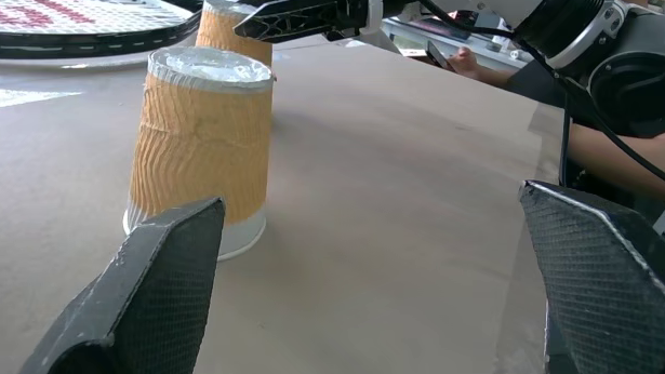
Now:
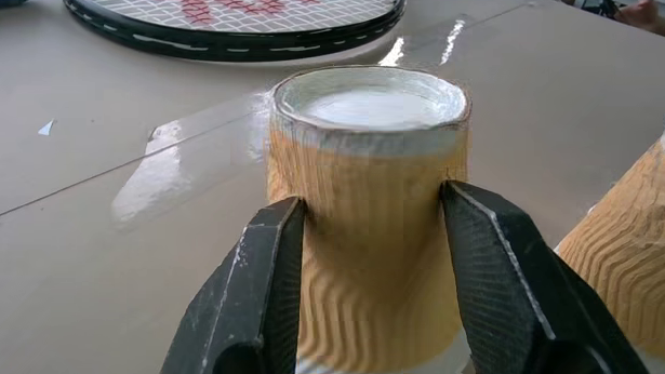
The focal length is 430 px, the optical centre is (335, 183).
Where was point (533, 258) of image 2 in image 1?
on the gripper
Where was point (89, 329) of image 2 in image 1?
out of view
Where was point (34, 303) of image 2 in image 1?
out of view
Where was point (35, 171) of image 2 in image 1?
out of view
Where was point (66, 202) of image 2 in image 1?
out of view
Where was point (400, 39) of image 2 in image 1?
hidden
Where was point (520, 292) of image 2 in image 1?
on the gripper
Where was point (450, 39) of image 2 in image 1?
hidden
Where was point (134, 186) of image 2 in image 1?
out of view
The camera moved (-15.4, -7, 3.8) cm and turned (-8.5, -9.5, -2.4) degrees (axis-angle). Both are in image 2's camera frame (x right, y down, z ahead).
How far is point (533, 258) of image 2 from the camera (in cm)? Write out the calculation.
In image 1: it moves with the camera, so can't triangulate
Depth: about 6.7 cm
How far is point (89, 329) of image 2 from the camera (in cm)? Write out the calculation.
In image 1: out of view, so can't triangulate
Depth: about 14.1 cm
